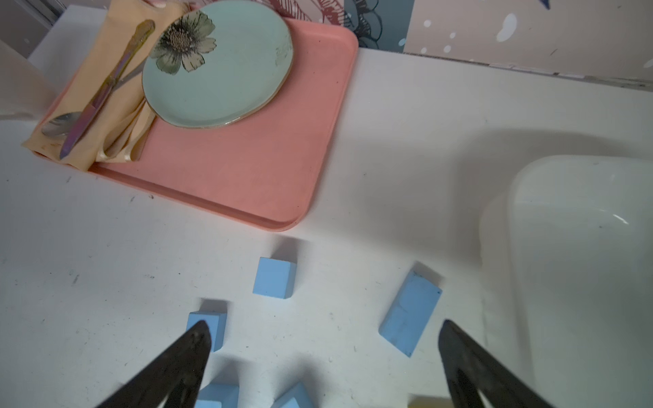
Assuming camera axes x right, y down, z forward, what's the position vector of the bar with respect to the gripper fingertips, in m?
[0.073, 0.038, 0.103]

